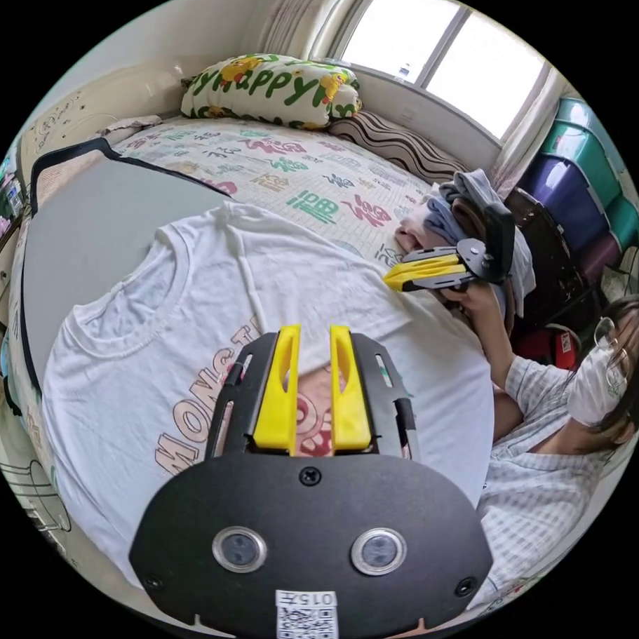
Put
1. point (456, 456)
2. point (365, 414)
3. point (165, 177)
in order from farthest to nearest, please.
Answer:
point (165, 177), point (456, 456), point (365, 414)

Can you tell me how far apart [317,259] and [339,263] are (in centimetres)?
3.8

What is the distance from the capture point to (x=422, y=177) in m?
0.930

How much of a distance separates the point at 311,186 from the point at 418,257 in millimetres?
338

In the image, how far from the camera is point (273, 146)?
56.3cm

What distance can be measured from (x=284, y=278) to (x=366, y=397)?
0.754ft

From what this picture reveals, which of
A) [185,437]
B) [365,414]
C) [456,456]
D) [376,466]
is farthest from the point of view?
[456,456]

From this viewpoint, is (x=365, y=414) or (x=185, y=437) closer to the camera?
(x=365, y=414)

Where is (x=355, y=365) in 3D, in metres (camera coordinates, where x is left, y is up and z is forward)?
(-0.017, -0.022, 0.091)

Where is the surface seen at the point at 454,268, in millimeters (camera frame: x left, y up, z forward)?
(-217, 81, 269)

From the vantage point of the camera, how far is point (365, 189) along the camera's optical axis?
0.542 metres

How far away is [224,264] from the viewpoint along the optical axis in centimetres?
25.9

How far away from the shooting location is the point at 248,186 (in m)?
0.387

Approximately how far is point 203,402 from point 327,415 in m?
0.135

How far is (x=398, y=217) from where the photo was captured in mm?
503

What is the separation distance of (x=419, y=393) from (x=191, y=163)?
792 millimetres

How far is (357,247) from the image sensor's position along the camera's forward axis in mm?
374

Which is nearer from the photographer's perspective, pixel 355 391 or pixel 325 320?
pixel 355 391

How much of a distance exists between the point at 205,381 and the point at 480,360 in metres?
0.462

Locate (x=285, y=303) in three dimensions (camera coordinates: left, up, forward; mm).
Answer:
(44, 21, 257)

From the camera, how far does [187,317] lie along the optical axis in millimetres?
209

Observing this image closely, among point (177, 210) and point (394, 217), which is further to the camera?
point (394, 217)

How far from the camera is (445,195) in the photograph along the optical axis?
365mm
